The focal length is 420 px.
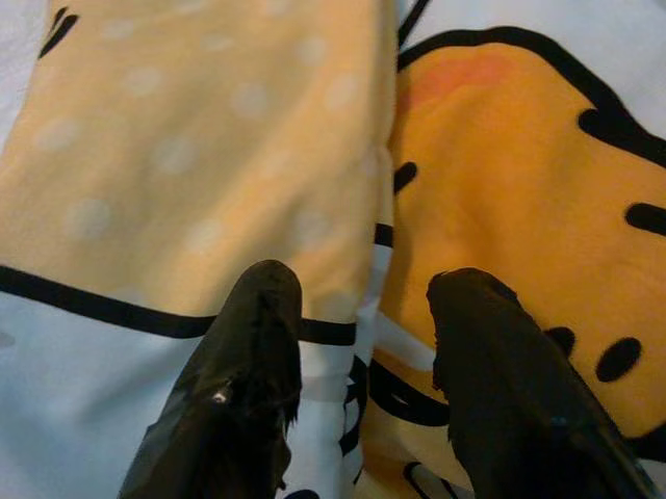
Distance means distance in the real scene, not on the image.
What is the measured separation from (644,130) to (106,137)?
163mm

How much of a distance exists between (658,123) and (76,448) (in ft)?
0.63

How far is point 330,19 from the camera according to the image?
14.8cm

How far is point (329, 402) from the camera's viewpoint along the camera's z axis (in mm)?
130

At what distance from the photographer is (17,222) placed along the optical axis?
4.83 inches

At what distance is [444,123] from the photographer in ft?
0.46

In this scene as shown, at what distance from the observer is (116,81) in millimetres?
138

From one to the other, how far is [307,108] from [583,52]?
89 mm

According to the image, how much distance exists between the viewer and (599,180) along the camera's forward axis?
126 millimetres

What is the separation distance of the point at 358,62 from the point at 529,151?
0.06m

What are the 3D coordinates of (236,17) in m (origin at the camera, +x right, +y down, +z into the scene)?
(-0.033, -0.081, 0.148)

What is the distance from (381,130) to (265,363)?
9.7 centimetres

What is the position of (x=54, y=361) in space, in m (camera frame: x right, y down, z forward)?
(-0.080, 0.033, 0.122)

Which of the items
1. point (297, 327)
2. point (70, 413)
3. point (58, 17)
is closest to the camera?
point (297, 327)

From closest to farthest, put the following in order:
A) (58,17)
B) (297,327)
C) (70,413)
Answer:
1. (297,327)
2. (70,413)
3. (58,17)

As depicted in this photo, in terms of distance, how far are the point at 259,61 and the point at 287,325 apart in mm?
101

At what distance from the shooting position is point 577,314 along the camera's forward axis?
0.393 feet

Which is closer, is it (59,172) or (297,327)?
(297,327)

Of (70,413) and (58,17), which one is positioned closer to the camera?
(70,413)

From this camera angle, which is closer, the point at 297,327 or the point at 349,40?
the point at 297,327

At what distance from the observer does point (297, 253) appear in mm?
131

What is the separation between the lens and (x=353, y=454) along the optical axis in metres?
0.14

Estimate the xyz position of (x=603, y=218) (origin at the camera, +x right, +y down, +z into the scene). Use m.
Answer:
(0.079, -0.009, 0.122)
